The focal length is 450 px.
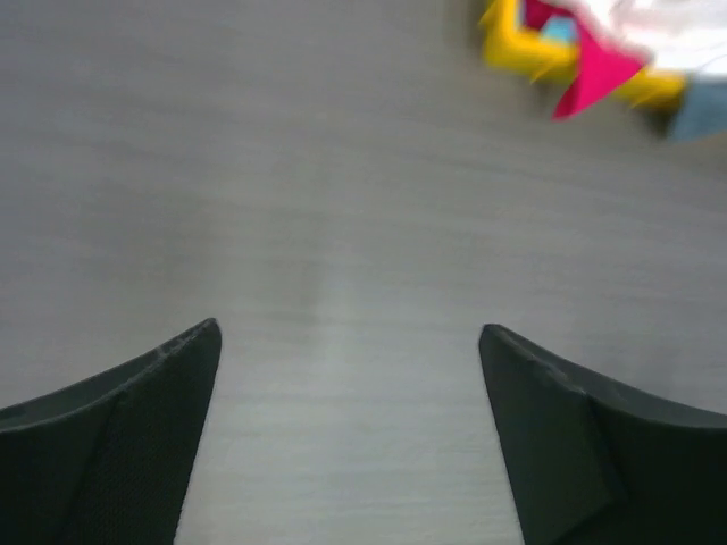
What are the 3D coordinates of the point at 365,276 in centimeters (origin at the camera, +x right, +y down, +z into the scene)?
(0.1, 0.1, 39.0)

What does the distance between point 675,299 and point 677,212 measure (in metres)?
0.097

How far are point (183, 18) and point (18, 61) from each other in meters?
0.125

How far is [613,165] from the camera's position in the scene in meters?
0.472

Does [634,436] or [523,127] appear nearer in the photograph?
[634,436]

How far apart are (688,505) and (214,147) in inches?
14.62

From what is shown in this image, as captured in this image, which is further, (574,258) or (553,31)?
(574,258)

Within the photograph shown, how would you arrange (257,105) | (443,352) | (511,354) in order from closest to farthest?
(511,354) < (257,105) < (443,352)

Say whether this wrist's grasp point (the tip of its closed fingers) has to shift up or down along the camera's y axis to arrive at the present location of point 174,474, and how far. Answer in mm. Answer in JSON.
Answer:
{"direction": "down", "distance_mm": 31}

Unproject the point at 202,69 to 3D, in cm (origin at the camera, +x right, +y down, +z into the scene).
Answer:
(-13.3, -16.9, 36.4)

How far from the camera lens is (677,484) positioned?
0.060 meters

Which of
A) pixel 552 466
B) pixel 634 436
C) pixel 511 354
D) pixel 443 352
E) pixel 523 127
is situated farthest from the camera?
pixel 523 127

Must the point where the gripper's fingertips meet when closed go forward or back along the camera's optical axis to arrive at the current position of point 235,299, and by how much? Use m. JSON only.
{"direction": "forward", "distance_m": 0.211}

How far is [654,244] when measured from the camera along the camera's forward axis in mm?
482

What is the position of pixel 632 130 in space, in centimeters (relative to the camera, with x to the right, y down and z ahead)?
(29.2, -15.8, 48.1)

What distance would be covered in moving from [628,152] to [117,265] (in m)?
0.511

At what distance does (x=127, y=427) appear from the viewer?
8.7 cm

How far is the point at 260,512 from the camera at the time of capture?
35.7 cm

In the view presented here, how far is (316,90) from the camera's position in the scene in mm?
388

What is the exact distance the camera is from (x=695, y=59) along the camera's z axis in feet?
1.309

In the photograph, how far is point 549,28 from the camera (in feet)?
1.279

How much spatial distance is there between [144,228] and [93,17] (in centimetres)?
17.0

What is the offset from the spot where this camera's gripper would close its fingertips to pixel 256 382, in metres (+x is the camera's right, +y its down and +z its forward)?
(-0.084, 0.068, 0.211)

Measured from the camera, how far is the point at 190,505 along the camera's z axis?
34.4cm

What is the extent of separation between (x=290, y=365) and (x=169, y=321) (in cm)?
10.0

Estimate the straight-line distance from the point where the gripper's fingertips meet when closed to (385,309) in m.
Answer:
0.245

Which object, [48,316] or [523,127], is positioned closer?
[48,316]
